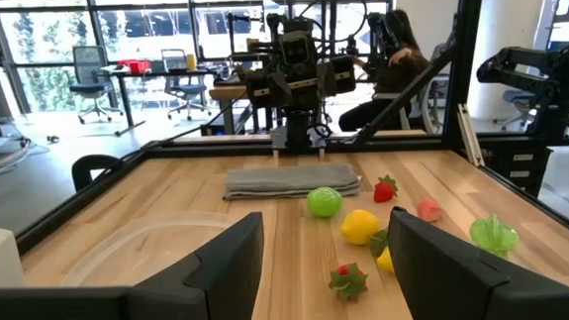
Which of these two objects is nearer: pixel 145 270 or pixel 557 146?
pixel 145 270

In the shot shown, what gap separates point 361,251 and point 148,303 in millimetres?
383

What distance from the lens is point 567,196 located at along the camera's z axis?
211.2cm

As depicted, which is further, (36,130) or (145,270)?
(36,130)

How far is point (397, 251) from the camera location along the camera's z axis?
0.10 metres

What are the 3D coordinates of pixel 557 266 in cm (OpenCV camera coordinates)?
(30.9, 12.1, 34.6)

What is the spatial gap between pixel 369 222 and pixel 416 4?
3755 millimetres

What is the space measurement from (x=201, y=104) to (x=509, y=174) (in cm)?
376.4

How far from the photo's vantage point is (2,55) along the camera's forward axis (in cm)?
399.2

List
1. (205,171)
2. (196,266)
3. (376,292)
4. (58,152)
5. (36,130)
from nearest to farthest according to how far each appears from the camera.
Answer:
(196,266)
(376,292)
(205,171)
(58,152)
(36,130)

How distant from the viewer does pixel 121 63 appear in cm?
390.4

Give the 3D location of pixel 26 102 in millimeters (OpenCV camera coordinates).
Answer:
(-3347, -742, 4238)

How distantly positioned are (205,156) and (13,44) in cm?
470.7

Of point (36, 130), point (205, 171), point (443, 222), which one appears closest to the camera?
point (443, 222)

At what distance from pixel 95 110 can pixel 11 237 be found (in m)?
4.68

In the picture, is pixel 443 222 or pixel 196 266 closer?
pixel 196 266

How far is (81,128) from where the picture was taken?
425.2cm

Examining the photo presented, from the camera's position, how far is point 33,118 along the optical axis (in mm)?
4297

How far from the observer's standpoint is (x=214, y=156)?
774 millimetres

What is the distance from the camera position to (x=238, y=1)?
12.269 ft

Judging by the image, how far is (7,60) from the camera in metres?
4.06

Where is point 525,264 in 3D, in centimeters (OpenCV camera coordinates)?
(27.8, 12.0, 35.4)

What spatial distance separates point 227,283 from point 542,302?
0.182 ft
